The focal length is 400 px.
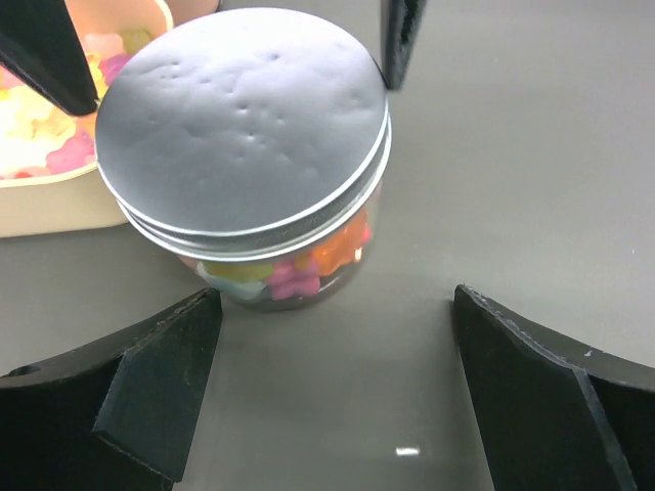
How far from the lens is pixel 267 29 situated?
11.7 centimetres

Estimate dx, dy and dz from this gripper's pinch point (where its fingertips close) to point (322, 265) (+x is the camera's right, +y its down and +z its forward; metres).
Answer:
(-0.004, -0.013, -0.024)

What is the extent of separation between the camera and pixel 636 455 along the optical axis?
0.197 feet

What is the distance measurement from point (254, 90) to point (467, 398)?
0.120m

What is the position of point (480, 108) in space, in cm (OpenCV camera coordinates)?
(6.9, -6.4, 18.6)

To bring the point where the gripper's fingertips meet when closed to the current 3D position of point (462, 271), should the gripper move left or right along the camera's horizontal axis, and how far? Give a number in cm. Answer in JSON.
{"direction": "right", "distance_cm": 4.9}

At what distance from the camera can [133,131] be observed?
4.10 inches

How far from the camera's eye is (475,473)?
0.129 metres

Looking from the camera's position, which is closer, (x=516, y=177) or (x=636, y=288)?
(x=636, y=288)

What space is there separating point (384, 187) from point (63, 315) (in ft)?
0.456

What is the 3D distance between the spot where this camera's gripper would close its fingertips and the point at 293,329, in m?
0.020

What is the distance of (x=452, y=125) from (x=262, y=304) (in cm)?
11.8

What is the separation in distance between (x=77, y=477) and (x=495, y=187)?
0.165m

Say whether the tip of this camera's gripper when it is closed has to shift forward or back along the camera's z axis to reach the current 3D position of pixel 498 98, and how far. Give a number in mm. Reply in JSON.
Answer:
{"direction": "forward", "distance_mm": 39}

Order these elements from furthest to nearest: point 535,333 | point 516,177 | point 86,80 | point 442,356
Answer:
point 516,177 > point 442,356 > point 86,80 > point 535,333

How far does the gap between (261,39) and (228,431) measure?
0.415 ft

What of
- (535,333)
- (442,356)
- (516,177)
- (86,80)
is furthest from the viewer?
(516,177)

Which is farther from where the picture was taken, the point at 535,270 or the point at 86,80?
the point at 535,270

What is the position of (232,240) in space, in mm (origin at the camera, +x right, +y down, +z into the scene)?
(-23, -1, 94)

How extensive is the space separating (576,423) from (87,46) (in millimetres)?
231

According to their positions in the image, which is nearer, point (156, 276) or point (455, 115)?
point (156, 276)

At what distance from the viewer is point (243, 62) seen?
0.365 feet

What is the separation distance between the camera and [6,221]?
0.497ft

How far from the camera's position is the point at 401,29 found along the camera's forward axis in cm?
9.6

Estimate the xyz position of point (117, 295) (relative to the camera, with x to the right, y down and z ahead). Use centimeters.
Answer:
(-8.6, 1.9, 15.8)

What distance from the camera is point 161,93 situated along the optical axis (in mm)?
108

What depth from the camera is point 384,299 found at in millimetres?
153
